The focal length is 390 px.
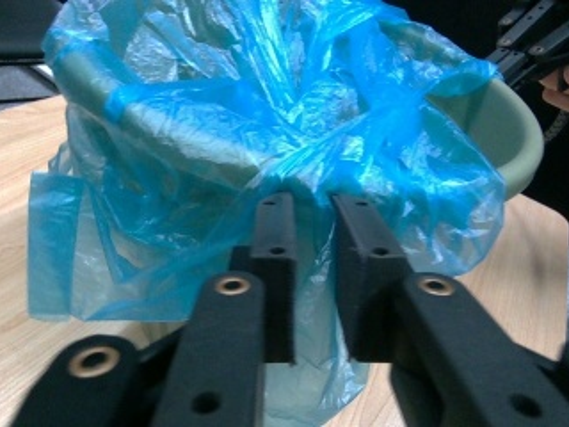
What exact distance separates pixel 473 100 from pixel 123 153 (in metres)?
0.184

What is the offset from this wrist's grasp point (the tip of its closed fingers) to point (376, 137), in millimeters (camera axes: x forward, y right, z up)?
(5, 21, 31)

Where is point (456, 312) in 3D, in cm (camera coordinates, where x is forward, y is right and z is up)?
(6.3, 2.8, -1.6)

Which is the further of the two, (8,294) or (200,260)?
(8,294)

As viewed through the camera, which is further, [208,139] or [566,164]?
[566,164]

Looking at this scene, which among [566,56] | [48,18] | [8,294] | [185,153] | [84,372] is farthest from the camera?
[48,18]

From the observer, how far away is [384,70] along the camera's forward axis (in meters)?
0.181

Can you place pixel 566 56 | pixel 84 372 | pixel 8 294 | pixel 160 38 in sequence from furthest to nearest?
pixel 8 294, pixel 566 56, pixel 160 38, pixel 84 372

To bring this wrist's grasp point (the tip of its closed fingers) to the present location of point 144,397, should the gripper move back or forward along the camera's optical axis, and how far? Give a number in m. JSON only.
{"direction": "back", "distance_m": 0.055}

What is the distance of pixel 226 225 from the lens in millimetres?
109

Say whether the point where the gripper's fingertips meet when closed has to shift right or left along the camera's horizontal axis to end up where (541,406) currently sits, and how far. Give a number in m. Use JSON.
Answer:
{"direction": "right", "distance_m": 0.023}

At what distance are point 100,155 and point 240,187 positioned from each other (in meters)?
0.058

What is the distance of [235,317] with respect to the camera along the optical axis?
0.061m

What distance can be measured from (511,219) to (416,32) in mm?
353

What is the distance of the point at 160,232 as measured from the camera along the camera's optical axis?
0.120 metres

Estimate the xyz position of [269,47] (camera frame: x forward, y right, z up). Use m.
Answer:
(0.189, -0.008, 0.081)

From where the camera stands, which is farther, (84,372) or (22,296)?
(22,296)

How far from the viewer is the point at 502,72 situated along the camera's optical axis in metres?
0.244

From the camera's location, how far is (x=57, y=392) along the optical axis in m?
0.050

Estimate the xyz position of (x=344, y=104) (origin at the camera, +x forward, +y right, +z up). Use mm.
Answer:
(168, 26, 48)

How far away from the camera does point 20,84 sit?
59.39 inches

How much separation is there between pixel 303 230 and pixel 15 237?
0.983 ft

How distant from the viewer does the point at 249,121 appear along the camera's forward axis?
0.377ft

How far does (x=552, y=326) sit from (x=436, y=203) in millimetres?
349

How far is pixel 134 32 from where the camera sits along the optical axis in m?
0.168

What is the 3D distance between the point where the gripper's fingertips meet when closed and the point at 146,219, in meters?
0.052
